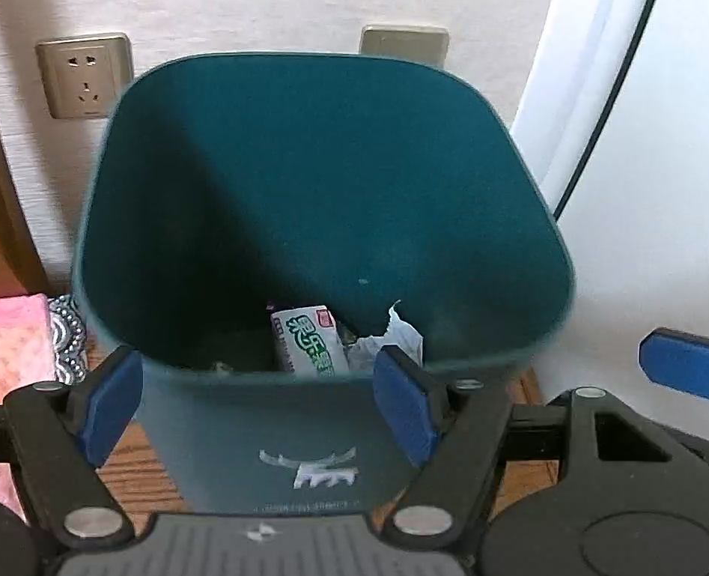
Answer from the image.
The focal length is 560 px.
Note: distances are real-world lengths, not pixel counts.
Straight-line distance, point (179,216) to point (594,440): 12.9 inches.
Point (55,46) appears at a camera distance of 14.5 inches.
Along the camera's viewing axis, point (179,216) is 14.2 inches out.
